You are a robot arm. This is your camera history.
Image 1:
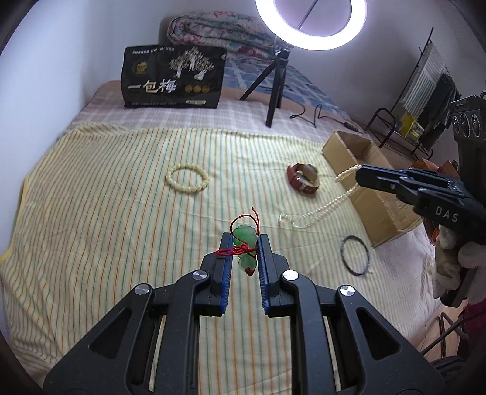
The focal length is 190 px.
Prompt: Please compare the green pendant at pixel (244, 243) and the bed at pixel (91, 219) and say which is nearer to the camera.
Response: green pendant

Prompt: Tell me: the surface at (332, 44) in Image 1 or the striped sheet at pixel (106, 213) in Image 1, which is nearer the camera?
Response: striped sheet at pixel (106, 213) in Image 1

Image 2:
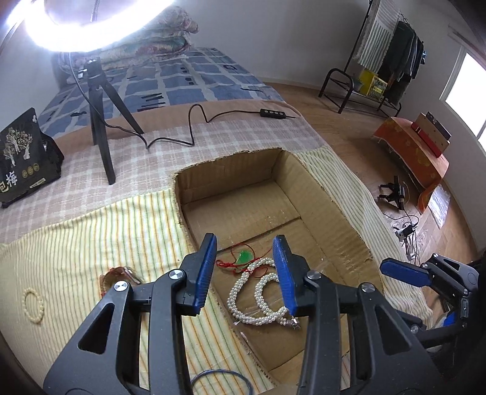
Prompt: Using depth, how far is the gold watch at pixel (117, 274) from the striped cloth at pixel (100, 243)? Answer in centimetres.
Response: 5.4

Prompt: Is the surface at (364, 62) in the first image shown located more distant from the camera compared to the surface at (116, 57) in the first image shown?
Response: yes

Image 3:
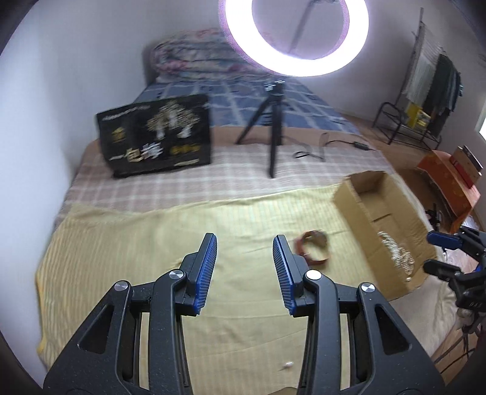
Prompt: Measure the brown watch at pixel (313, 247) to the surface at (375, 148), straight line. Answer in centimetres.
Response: 54.0

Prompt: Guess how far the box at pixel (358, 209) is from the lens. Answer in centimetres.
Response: 28.3

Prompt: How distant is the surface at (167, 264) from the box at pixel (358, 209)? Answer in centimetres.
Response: 32.3

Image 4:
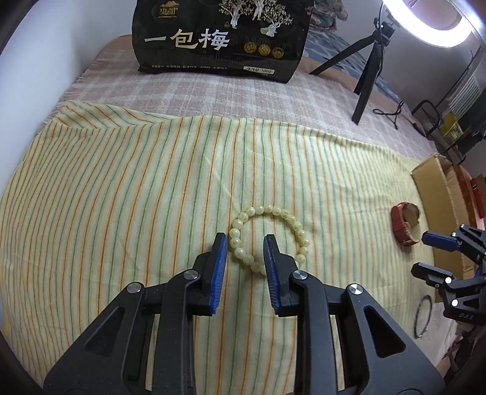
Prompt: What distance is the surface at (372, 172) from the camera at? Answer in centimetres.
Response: 20.1

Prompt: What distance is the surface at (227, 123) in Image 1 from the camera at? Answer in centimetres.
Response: 37.7

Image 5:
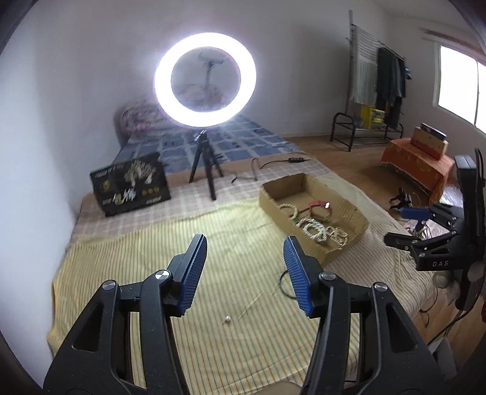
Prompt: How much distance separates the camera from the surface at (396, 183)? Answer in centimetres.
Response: 124.2

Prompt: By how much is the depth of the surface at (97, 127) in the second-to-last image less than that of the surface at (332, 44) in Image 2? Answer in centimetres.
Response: 117.0

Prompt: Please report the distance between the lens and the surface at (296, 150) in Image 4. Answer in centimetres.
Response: 18.1

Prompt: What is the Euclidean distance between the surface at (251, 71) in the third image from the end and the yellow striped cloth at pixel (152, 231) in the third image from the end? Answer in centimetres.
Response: 101.8

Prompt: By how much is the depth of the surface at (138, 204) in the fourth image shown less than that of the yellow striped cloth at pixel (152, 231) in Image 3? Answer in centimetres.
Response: 14.9

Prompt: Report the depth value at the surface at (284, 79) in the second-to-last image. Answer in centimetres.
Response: 24.3

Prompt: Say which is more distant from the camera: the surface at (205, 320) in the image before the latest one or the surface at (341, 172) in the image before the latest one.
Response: surface at (341, 172) in the image before the latest one

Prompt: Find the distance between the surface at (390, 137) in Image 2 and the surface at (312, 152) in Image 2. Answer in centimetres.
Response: 134.0

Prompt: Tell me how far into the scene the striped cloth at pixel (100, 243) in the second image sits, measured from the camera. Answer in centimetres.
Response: 18.7

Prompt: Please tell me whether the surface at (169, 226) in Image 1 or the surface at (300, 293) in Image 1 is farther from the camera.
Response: surface at (169, 226) in Image 1

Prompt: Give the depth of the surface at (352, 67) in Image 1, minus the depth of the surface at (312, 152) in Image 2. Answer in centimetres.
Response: 96.2

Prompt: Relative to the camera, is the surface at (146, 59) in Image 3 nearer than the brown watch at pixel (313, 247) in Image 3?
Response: no

